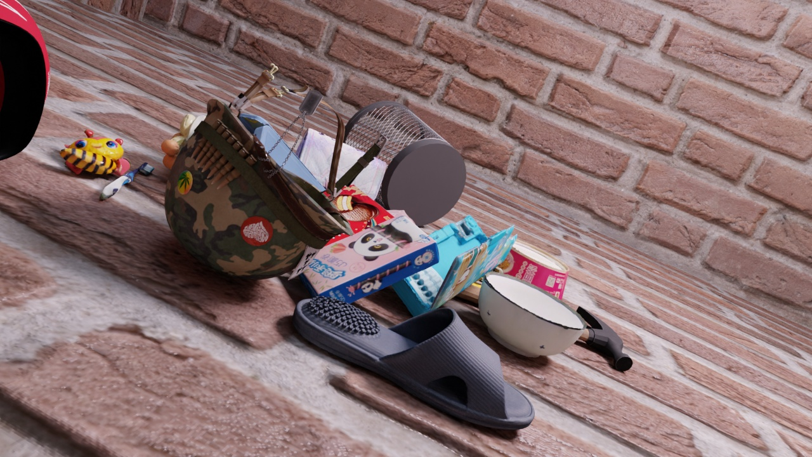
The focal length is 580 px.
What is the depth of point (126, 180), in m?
0.758
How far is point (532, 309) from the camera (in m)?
0.778
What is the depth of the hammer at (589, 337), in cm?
93.1
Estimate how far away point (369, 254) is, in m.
0.679
